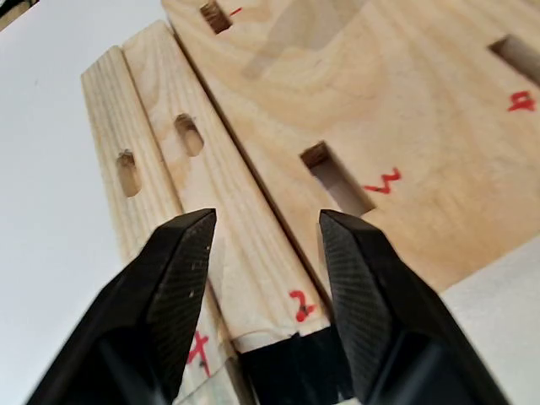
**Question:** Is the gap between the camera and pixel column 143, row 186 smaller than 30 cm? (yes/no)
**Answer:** Yes

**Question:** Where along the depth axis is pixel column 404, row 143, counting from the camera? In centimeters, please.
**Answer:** 10.3 cm

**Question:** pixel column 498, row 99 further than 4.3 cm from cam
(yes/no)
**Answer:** Yes

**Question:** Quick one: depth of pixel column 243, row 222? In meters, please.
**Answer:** 0.117 m

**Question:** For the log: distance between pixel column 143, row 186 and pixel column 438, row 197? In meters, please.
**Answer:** 0.137 m

